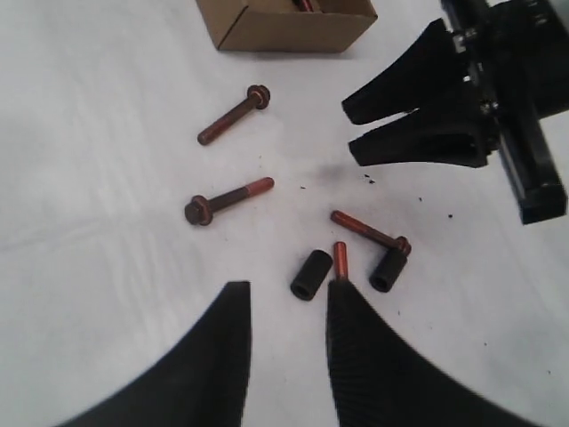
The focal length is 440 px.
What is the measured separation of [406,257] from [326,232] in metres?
0.07

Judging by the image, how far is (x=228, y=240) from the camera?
291mm

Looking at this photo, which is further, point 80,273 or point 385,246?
point 385,246

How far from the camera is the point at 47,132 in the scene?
25.5cm

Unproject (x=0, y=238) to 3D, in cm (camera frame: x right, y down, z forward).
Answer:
(-14.3, 2.2, 22.2)

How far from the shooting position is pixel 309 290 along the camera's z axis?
0.29 m

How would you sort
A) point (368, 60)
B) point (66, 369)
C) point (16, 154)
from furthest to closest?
1. point (368, 60)
2. point (16, 154)
3. point (66, 369)

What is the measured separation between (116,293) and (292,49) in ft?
0.85

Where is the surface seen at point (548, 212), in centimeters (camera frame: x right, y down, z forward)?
(11.3, 0.8, 19.1)

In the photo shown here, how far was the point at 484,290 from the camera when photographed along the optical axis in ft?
1.36

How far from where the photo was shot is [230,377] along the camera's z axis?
8.6cm

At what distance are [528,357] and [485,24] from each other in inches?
12.90

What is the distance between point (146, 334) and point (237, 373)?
0.539 feet

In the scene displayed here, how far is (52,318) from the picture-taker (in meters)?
0.22

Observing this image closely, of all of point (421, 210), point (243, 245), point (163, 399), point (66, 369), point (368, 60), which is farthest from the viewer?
point (368, 60)

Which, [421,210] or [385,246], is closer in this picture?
[385,246]

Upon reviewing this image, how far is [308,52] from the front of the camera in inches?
16.16

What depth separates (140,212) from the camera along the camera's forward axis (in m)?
0.27

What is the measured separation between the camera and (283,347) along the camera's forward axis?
282 millimetres

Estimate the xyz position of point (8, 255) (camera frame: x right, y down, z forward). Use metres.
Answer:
(-0.138, 0.031, 0.221)

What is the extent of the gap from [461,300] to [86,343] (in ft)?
1.01

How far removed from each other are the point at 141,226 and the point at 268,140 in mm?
124

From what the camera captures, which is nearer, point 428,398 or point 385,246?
point 428,398
